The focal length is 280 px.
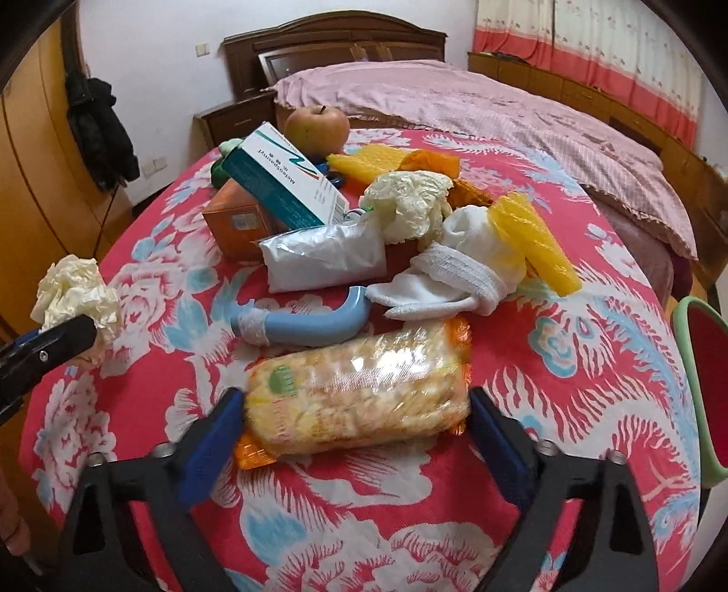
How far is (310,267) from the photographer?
0.147m

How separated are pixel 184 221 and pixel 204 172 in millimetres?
138

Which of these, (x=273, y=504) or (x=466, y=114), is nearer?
(x=273, y=504)

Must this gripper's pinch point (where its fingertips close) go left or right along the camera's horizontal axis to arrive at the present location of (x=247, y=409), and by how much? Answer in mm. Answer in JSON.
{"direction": "left", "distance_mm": 45}

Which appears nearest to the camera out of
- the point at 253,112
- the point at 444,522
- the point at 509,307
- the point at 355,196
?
the point at 444,522

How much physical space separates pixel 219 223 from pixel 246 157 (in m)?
0.052

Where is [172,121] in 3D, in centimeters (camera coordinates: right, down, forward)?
(-115.4, -118.4, 115.5)

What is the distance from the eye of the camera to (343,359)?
0.364 ft

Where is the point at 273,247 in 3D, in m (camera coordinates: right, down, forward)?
(-0.044, -0.034, 0.141)

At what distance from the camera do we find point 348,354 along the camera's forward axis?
0.369 ft

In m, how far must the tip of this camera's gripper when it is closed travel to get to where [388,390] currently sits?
0.029

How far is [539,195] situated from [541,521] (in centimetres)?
28.6

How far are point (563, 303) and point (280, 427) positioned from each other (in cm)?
17.2

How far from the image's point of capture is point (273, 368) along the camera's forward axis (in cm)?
10.9

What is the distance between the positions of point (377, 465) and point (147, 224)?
1.101ft

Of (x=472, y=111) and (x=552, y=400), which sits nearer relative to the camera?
(x=552, y=400)

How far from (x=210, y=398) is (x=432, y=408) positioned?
4.22 inches

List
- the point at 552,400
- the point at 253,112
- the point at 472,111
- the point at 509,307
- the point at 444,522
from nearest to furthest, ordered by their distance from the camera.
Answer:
the point at 444,522 → the point at 552,400 → the point at 509,307 → the point at 472,111 → the point at 253,112

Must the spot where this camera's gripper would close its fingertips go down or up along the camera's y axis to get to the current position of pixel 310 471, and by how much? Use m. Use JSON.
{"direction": "down", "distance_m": 0.030}

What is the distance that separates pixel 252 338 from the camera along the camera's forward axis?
0.429 ft

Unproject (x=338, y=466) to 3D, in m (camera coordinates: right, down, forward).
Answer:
(-0.008, 0.064, 0.103)

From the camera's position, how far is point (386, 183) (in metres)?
0.131

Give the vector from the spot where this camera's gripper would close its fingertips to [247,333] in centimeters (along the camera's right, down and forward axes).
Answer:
(-5.5, -2.6, 0.0)

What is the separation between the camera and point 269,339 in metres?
0.131

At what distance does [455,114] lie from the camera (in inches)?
25.85

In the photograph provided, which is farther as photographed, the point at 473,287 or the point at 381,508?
the point at 473,287

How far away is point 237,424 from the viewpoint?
98 millimetres
